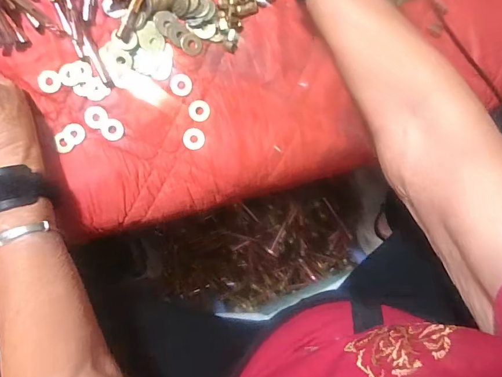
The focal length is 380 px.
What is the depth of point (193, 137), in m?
0.396
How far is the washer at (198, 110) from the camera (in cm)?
39.6
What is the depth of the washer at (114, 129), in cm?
38.8
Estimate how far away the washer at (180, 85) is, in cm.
39.4
